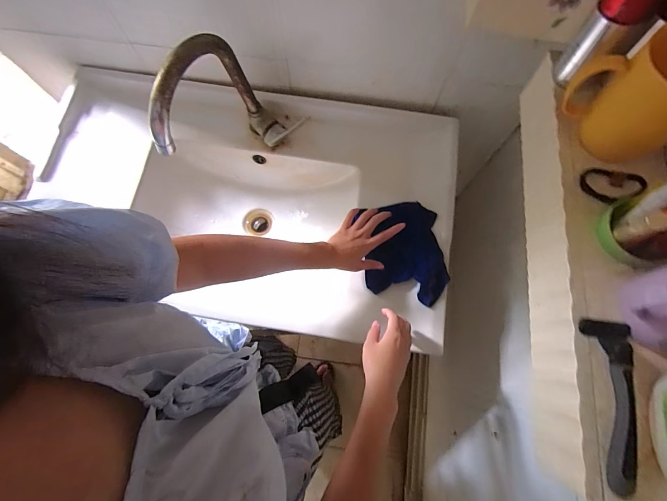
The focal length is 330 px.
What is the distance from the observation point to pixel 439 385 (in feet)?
3.383

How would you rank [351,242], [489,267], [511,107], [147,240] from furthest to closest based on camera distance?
[489,267] → [511,107] → [351,242] → [147,240]

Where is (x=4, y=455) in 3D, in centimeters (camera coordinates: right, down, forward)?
(-15.2, 9.4, 15.2)

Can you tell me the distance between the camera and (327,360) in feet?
4.155

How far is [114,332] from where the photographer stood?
0.223 metres

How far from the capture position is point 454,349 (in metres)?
1.033

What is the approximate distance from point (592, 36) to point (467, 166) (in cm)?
53.5

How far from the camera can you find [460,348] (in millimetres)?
1021

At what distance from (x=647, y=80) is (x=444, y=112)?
40.5 centimetres

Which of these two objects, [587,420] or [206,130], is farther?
[206,130]

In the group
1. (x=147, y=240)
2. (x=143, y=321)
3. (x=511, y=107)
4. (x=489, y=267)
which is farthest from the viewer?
(x=489, y=267)

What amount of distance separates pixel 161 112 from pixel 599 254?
511 millimetres

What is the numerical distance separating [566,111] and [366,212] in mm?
314

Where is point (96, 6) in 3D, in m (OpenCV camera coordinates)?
(-0.412, -0.425, 0.573)

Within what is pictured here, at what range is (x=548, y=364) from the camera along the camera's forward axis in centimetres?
33.5

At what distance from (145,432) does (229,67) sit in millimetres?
466

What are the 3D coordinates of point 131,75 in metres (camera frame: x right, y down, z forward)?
(-0.419, -0.364, 0.683)

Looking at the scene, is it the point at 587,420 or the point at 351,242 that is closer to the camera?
the point at 587,420

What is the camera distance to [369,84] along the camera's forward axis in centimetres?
65.2

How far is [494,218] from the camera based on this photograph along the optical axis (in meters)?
0.932

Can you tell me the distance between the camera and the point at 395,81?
64.0 centimetres

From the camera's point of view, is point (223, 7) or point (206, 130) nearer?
point (223, 7)

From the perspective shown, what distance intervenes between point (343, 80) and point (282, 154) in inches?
7.39
